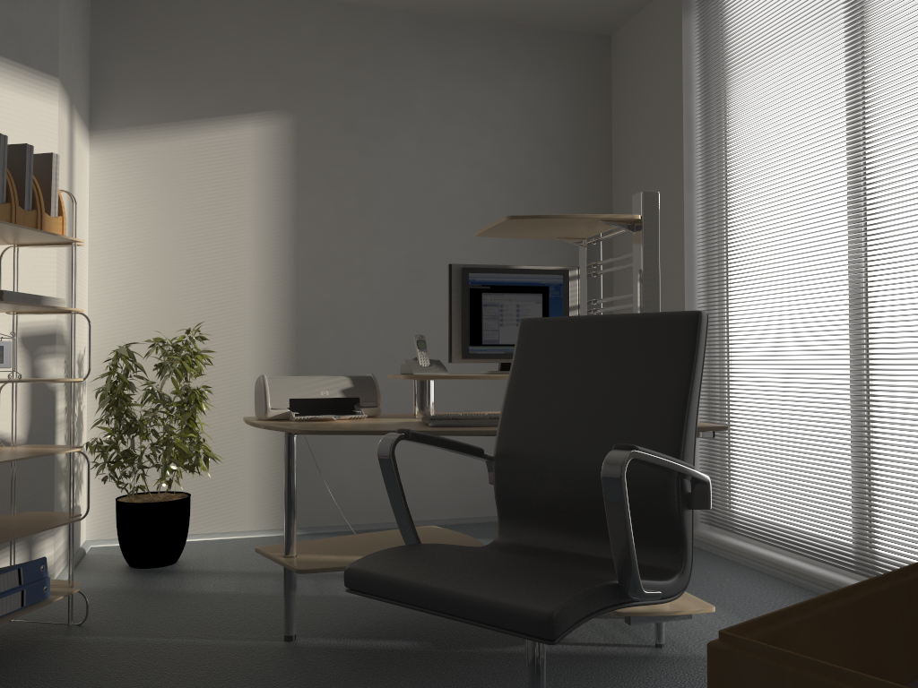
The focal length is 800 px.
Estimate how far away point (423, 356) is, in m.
2.929
